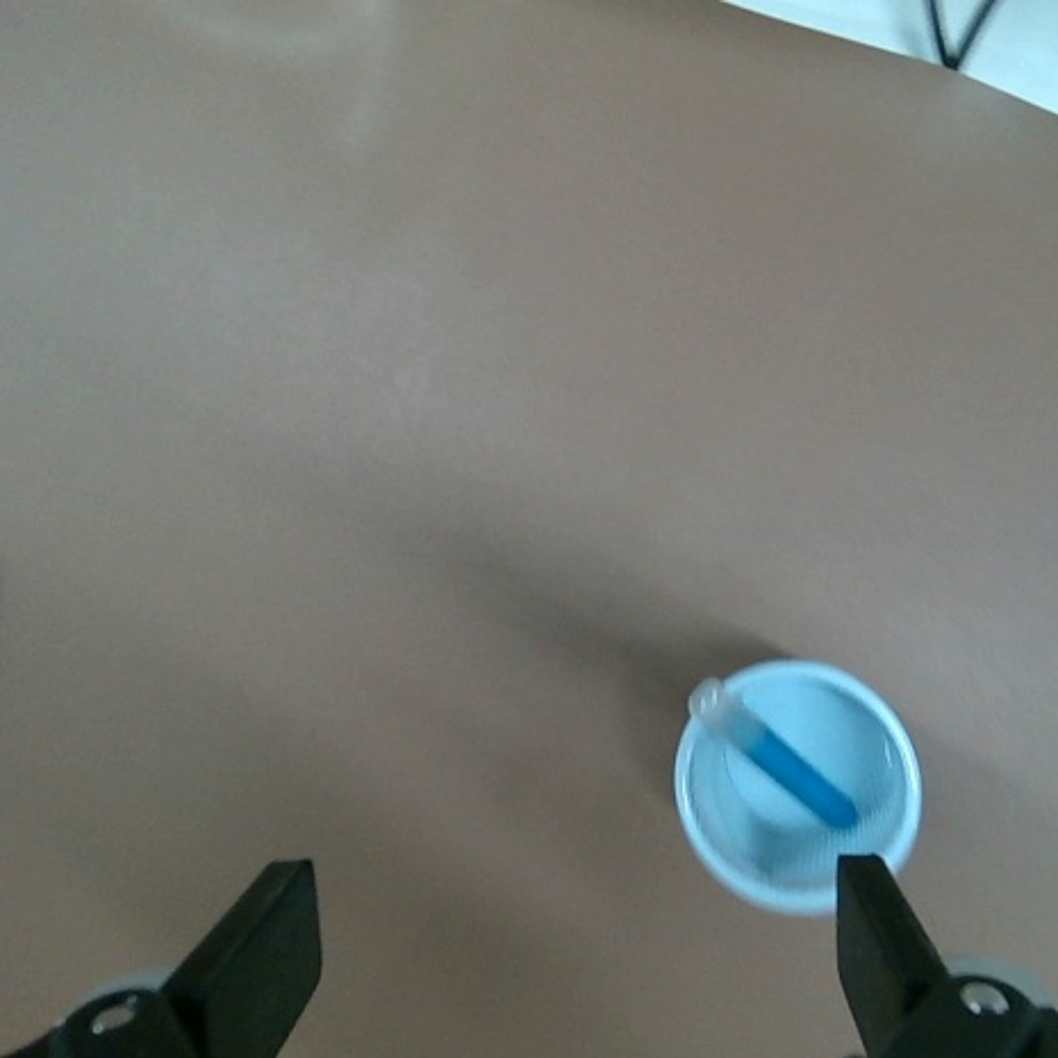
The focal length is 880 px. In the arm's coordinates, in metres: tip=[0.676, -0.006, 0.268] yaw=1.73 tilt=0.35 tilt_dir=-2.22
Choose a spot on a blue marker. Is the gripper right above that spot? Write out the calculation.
Blue marker: at (790, 770)
Going straight down, the gripper lands at: (749, 745)
Gap right in the picture ≈ 0.024 m
Gap up in the picture ≈ -0.005 m
Picture right, in the arm's axes = (cos(yaw), sin(yaw)) = (cos(1.73), sin(1.73)) = (-0.159, 0.987)
Picture up, in the arm's axes = (-sin(yaw), cos(yaw)) = (-0.987, -0.159)
Move = gap right · picture right + gap up · picture up = 0.024 · (-0.159, 0.987) + (-0.005) · (-0.987, -0.159) = (0.001, 0.024) m
New position = tip + move = (0.676, -0.006) + (0.001, 0.024) = (0.677, 0.018) m
Distance to move = √(0.001² + 0.024²) = 0.024 m
Lined up (within 0.02 m)? 0.024 ≥ 0.02, so no
